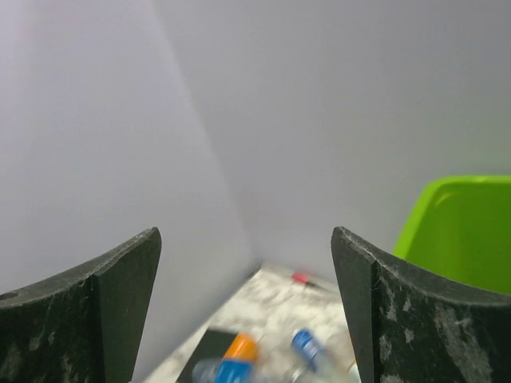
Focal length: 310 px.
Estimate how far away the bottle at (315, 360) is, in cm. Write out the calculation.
Real size: about 4.4 cm
Edge pixels: (309, 366), (326, 352)
Size in the image = sqrt((326 - 309)^2 + (366 - 352)^2) = 22 px
Depth = focal length * real size / size in the image = 310 * 4.4 / 22 = 62.0 cm
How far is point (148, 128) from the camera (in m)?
0.775
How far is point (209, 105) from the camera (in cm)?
82.4
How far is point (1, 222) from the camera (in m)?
0.584
